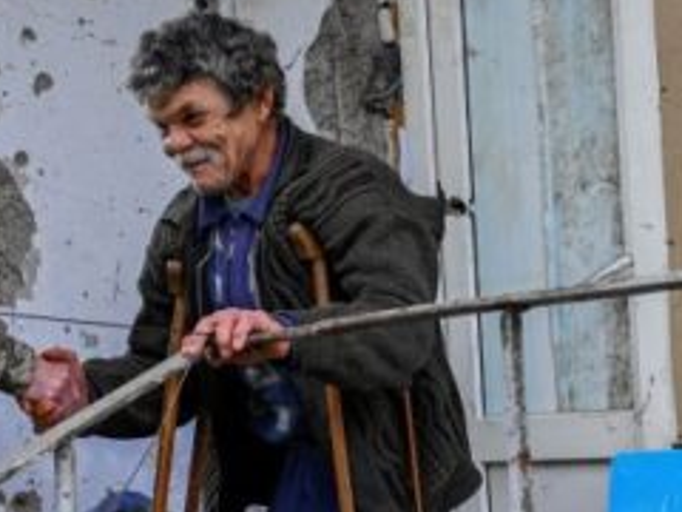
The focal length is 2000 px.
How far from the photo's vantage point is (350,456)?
360 cm

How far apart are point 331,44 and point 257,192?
132 centimetres

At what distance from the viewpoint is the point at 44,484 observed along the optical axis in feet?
16.5

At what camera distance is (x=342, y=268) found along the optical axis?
358cm

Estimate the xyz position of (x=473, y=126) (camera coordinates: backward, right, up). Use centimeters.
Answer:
(-477, 32, 31)

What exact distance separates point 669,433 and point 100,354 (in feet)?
5.26

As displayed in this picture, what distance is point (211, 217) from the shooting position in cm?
385

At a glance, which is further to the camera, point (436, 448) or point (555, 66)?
point (555, 66)

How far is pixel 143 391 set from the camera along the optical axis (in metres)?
3.33

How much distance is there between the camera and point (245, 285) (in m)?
3.75

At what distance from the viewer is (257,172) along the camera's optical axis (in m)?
3.77

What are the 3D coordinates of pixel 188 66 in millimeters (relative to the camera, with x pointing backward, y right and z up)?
(-3653, -279, 346)

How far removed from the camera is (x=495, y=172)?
4708mm

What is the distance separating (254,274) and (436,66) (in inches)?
51.0

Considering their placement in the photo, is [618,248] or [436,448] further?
[618,248]

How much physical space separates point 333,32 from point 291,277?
1.46 metres

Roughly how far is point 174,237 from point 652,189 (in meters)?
1.06

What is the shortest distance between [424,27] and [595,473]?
1188mm

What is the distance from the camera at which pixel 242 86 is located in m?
3.68

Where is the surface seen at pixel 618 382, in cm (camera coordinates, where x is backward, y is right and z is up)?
(-441, 61, -28)
